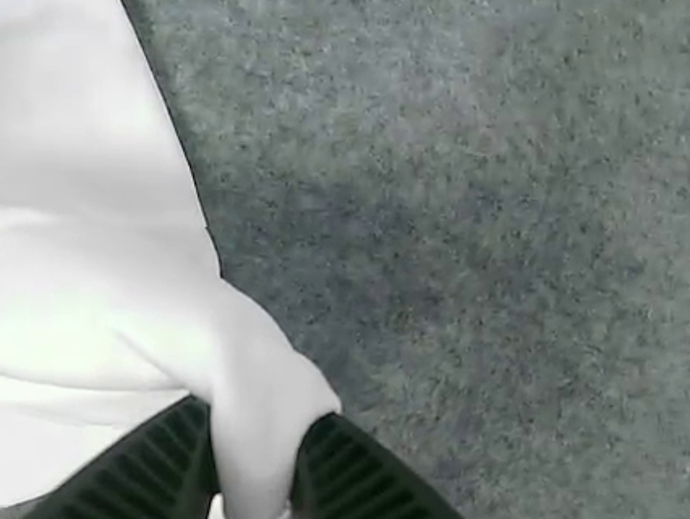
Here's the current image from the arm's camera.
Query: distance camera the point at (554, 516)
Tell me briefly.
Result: The point at (554, 516) sits 31.2 cm from the camera.
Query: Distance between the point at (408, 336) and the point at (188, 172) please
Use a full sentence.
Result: The real-world distance between the point at (408, 336) and the point at (188, 172) is approximately 11.0 cm.
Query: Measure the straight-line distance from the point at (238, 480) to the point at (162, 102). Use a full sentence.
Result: From the point at (238, 480) to the point at (162, 102) it is 18.6 cm.
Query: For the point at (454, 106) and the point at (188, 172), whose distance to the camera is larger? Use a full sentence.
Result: Comparing the point at (454, 106) with the point at (188, 172), the object at greater depth is the point at (454, 106).
